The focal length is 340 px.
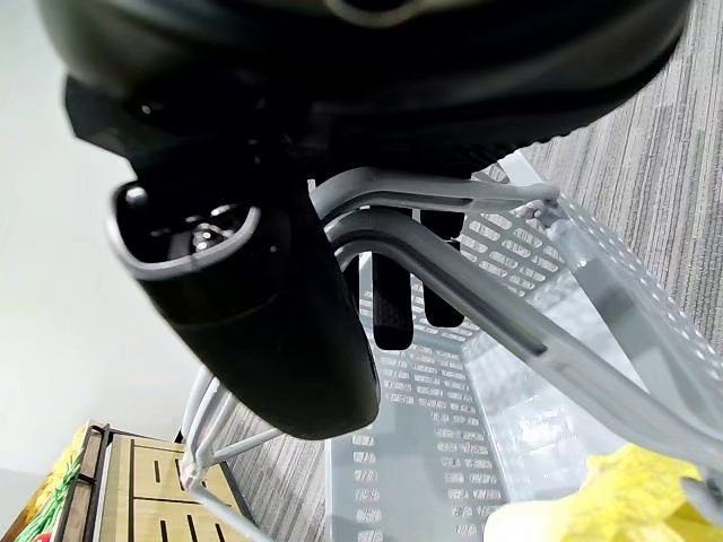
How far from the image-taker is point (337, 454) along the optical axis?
0.852 ft

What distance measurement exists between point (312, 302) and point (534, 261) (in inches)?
13.43

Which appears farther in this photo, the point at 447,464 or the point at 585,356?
the point at 447,464

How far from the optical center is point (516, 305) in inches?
3.17

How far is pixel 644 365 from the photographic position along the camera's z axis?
0.14 m

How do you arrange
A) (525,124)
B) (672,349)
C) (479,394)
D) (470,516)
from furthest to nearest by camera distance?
(479,394) → (470,516) → (672,349) → (525,124)

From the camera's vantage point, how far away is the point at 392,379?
13.14 inches

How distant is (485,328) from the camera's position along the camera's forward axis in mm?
83

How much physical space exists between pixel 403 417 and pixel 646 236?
654 mm

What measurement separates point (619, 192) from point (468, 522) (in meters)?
0.76

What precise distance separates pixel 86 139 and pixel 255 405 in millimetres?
56

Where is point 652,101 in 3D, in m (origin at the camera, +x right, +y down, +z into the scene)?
(0.651, -0.400, 0.750)

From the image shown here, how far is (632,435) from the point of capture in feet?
0.28

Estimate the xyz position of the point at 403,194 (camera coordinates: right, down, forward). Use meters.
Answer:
(0.011, -0.021, 0.085)

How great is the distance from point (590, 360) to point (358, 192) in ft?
0.22

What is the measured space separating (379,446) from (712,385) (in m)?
0.21

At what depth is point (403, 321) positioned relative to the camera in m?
0.13

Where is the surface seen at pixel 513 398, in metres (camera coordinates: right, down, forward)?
(0.153, 0.117, 0.339)

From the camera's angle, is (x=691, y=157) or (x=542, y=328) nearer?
(x=542, y=328)

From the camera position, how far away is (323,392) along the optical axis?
0.07 m

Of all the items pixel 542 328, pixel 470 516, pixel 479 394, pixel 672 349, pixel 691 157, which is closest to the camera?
pixel 542 328

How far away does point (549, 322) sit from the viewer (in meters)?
0.08

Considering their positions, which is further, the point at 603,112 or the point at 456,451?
the point at 456,451
